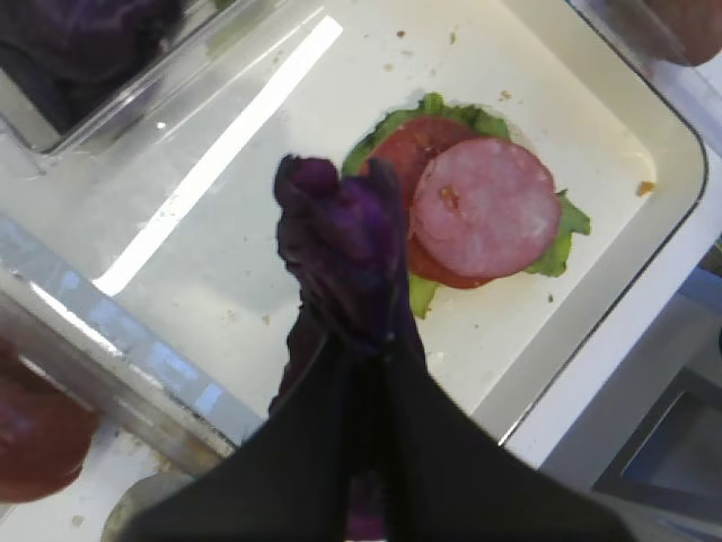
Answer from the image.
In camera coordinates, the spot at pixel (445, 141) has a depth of 25 cm.
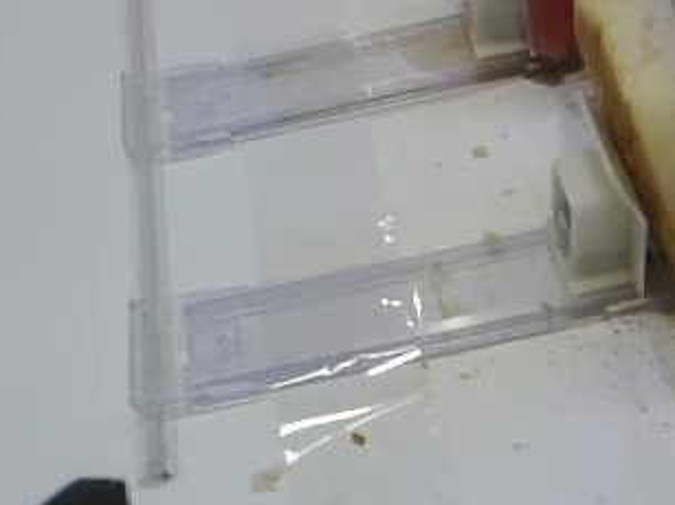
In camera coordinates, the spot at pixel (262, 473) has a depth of 30 cm.
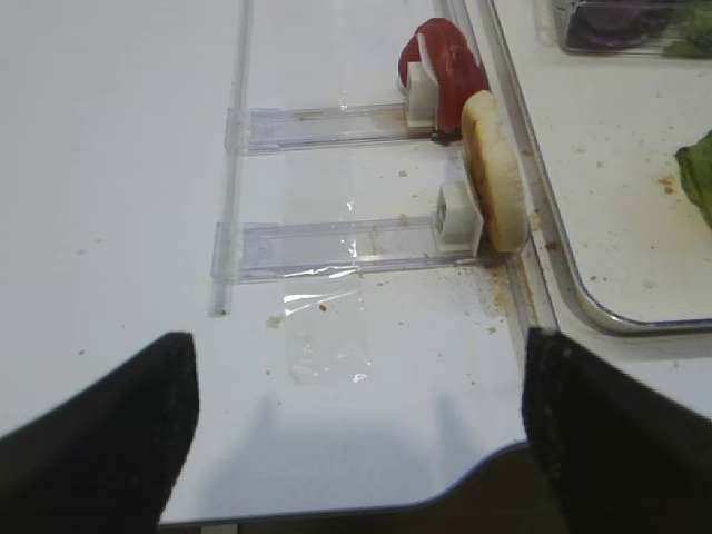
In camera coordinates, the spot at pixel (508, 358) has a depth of 29 cm.
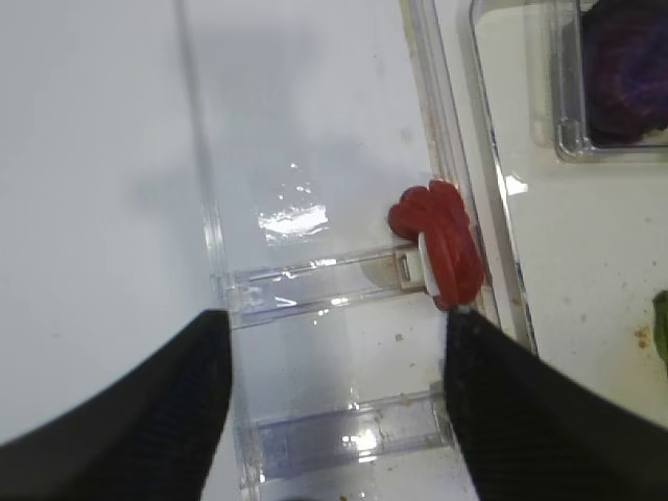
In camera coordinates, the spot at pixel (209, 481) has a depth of 34 cm.
